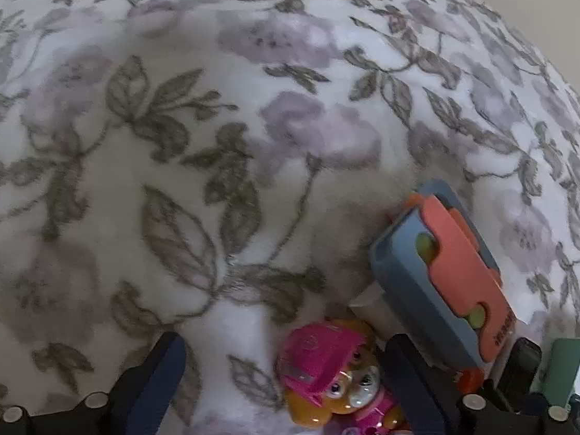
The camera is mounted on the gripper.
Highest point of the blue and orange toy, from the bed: 4.5 cm
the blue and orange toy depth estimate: 10.6 cm
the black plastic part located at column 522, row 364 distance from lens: 10.8 cm
